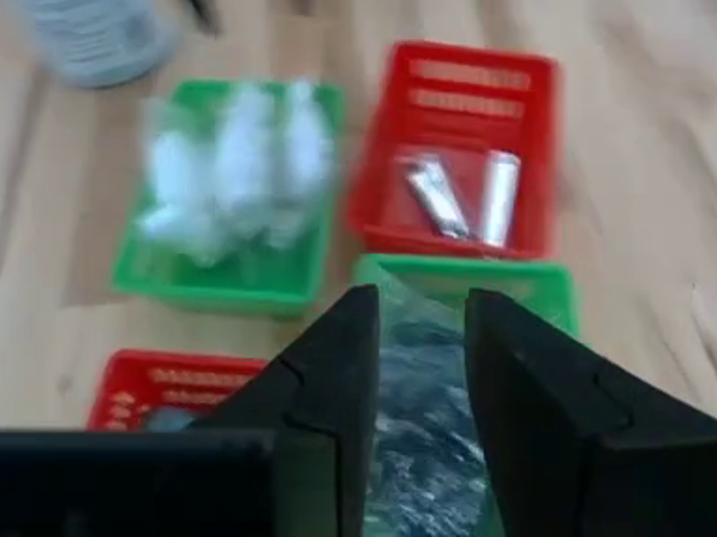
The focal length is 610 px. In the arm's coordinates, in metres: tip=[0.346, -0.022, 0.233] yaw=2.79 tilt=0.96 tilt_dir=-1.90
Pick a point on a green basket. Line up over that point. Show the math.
Green basket: at (275, 295)
Where the gripper would land: (403, 489)
Offset right in the image: about -0.064 m
Offset up in the image: about 0.091 m
Image right, in the arm's axes = (cos(yaw), sin(yaw)) = (cos(2.79), sin(2.79)) = (-0.939, 0.344)
Image up, in the arm's axes = (-sin(yaw), cos(yaw)) = (-0.344, -0.939)
Move = offset right * image right + offset up * image up = -0.064 * (-0.939, 0.344) + 0.091 * (-0.344, -0.939) = (0.029, -0.107) m
New position = tip + move = (0.346, -0.022) + (0.029, -0.107) = (0.375, -0.129) m
Distance to move = sqrt(0.029^2 + (-0.107)^2) = 0.111 m
Lined up already (within 0.02 m)? 0.111 >= 0.02, so no
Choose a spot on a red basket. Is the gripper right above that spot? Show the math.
Red basket: at (469, 97)
Where the gripper would land: (403, 489)
Offset right in the image: about 0.056 m
Offset up in the image: about 0.260 m
Image right, in the arm's axes = (cos(yaw), sin(yaw)) = (cos(2.79), sin(2.79)) = (-0.939, 0.344)
Image up, in the arm's axes = (-sin(yaw), cos(yaw)) = (-0.344, -0.939)
Move = offset right * image right + offset up * image up = 0.056 * (-0.939, 0.344) + 0.260 * (-0.344, -0.939) = (-0.142, -0.225) m
New position = tip + move = (0.346, -0.022) + (-0.142, -0.225) = (0.204, -0.247) m
Distance to move = sqrt((-0.142)^2 + (-0.225)^2) = 0.266 m
Lined up (within 0.02 m)? 0.266 >= 0.02, so no
